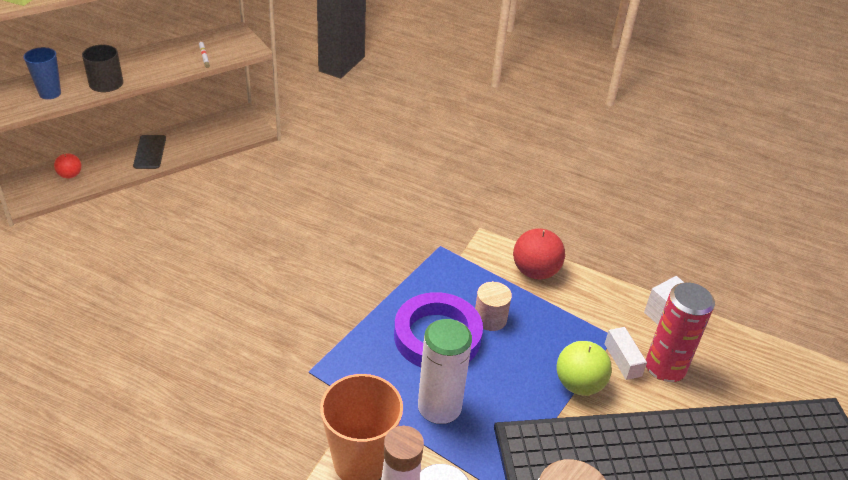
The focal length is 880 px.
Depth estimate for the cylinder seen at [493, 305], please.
Around 1123 mm.
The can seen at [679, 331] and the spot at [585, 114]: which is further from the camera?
The spot at [585, 114].
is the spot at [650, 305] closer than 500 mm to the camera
No.
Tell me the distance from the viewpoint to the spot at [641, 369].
Around 1100 mm.
